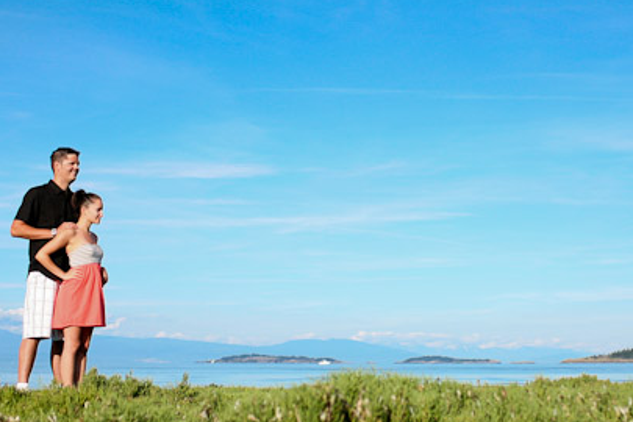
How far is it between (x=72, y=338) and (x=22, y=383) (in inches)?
35.4

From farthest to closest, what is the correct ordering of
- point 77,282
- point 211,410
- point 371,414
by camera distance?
1. point 77,282
2. point 211,410
3. point 371,414

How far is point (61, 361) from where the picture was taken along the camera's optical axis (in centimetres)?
1199

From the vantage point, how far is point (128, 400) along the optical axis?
9.74 metres

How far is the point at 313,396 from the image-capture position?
8.29 meters

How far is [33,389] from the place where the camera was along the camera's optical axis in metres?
10.6

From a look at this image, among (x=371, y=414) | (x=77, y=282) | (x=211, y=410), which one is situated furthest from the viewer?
(x=77, y=282)

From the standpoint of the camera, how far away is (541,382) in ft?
36.7

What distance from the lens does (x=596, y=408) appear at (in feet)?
28.3

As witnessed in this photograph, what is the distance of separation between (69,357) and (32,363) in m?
0.81

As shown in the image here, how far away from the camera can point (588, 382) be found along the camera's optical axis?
12.0m

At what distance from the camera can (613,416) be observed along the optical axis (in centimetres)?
833

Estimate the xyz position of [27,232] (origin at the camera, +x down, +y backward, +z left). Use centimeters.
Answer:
(31, -1224, 426)

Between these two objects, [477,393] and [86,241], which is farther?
[86,241]

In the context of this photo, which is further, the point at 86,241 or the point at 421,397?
the point at 86,241

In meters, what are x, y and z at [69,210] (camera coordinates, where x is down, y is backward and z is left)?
(-0.02, -12.68, 3.79)

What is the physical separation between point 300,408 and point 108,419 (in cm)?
202

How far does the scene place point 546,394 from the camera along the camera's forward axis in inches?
392

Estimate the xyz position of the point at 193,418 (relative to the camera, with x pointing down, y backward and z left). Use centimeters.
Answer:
(221, -872, 129)

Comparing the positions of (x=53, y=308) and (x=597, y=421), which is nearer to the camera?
(x=597, y=421)

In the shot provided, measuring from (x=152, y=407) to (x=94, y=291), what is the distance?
3226mm

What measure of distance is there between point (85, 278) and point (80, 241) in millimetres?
566

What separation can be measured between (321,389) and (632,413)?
11.3 ft
